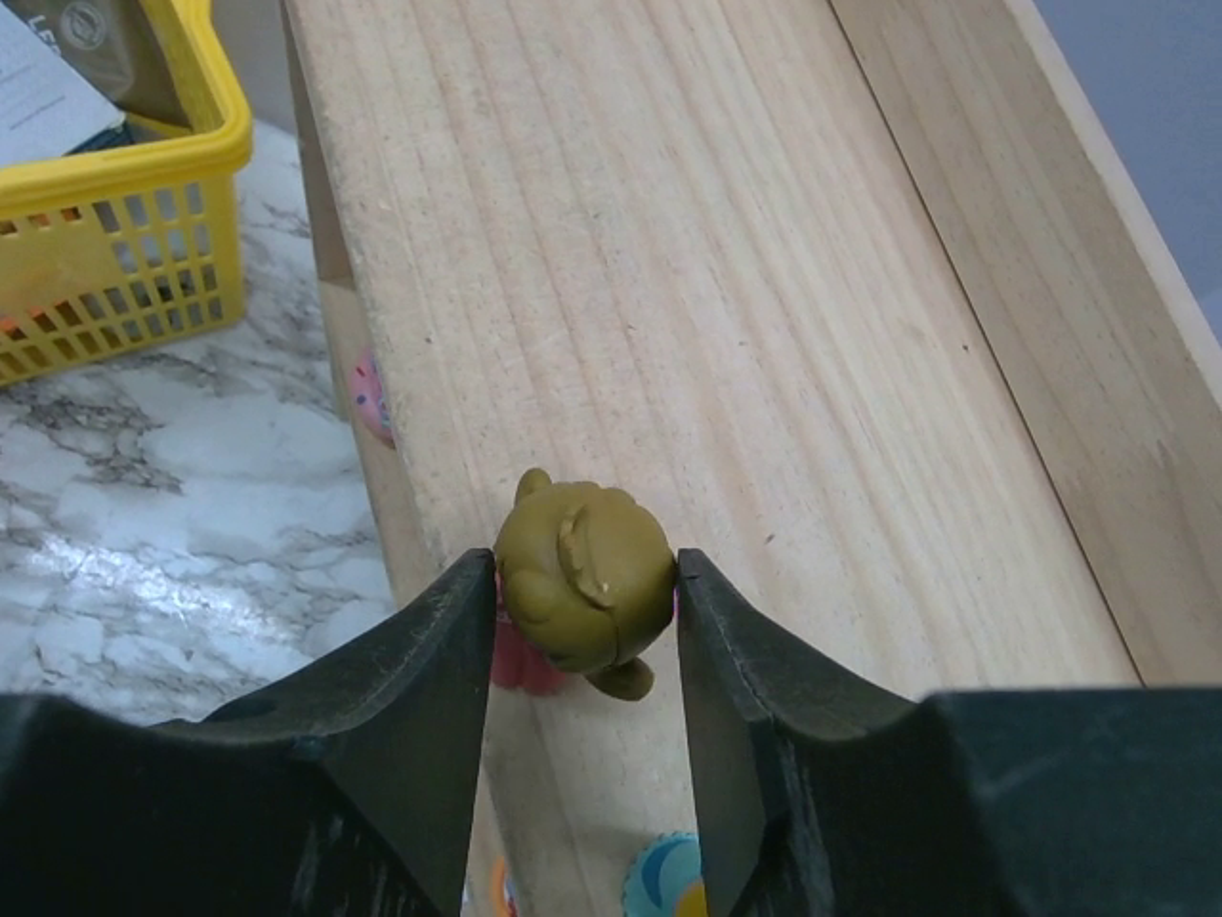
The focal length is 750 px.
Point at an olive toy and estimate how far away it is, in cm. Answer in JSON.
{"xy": [583, 558], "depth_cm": 13.0}
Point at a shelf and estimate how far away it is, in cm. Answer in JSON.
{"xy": [764, 287], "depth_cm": 22.2}
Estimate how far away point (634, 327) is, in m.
0.206
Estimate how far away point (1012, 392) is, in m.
0.233
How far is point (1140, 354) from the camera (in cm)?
19.7
